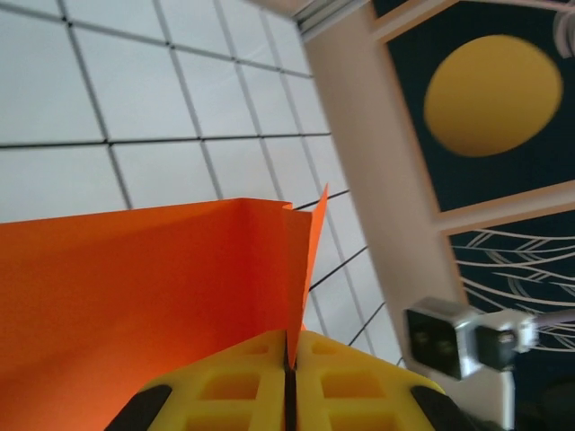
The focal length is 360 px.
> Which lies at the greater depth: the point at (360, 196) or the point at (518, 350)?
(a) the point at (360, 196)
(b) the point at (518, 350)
a
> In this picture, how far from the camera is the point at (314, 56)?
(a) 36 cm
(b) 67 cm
b
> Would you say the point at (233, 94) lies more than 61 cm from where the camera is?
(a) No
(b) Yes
a
